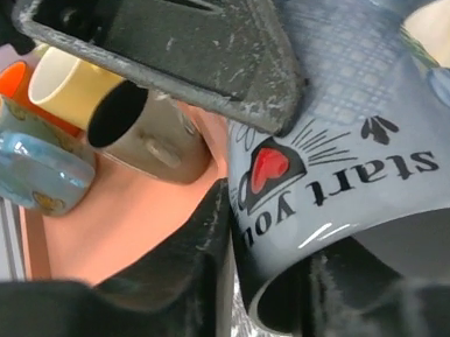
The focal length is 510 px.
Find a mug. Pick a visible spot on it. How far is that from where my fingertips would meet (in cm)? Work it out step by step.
Where the fingertips would meet: at (263, 192), depth ≈ 14.9 cm
Mug: at (12, 153), depth ≈ 43.7 cm
Forward = object depth − fingertip depth = 43.7 − 14.9 = 28.8 cm
Right of the fingertips ≈ -22.0 cm
Down from the fingertips ≈ 0.2 cm
Distance = √(forward² + right² + down²) = √(28.8² + (-22.0)² + 0.2²) = 36.2 cm
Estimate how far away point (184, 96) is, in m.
0.12
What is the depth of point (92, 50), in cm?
13.0
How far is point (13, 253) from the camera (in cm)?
57.6
